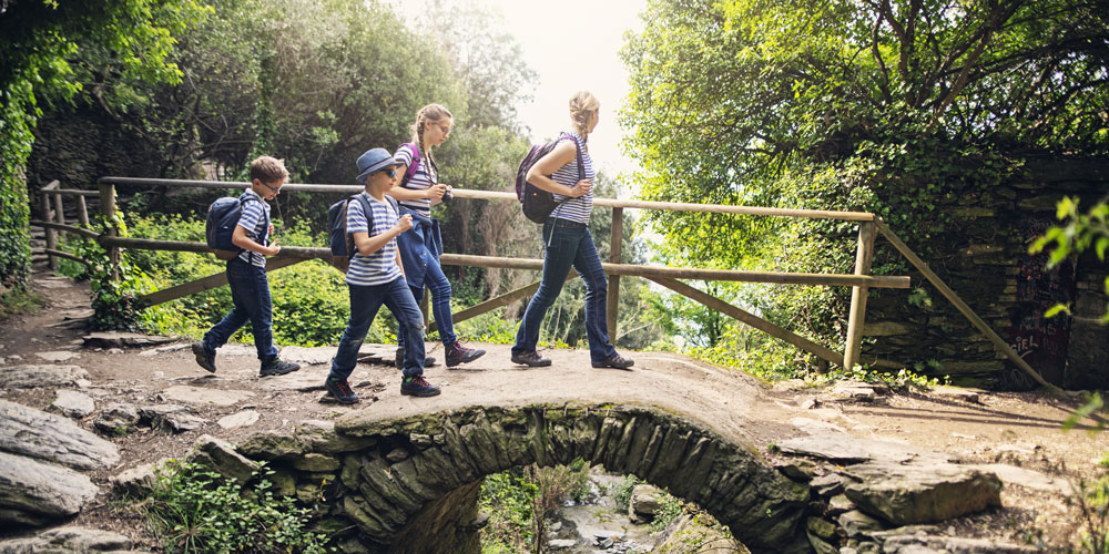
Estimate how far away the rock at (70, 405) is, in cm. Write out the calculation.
Edges: (55, 397), (94, 410)
True size ≈ 26.3 cm
Size in pixels = √((94 - 55)² + (410 - 397)²) = 41 px
Focal length ≈ 570 px
Distance from the camera = focal length × true size / size in pixels = 570 × 26.3 / 41 = 365.6 cm
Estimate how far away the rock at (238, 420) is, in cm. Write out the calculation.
Edges: (220, 426), (260, 414)
True size ≈ 26.3 cm
Size in pixels = √((260 - 220)² + (426 - 414)²) = 42 px
Distance from the camera = focal length × true size / size in pixels = 570 × 26.3 / 42 = 356.9 cm
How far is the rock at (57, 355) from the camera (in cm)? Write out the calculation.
Edges: (35, 356), (79, 353)
True size ≈ 34.2 cm
Size in pixels = √((79 - 35)² + (356 - 353)²) = 44 px
Distance from the camera = focal length × true size / size in pixels = 570 × 34.2 / 44 = 443.0 cm
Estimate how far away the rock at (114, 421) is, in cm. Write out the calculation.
Edges: (94, 420), (139, 419)
True size ≈ 27.9 cm
Size in pixels = √((139 - 94)² + (420 - 419)²) = 45 px
Distance from the camera = focal length × true size / size in pixels = 570 × 27.9 / 45 = 353.4 cm
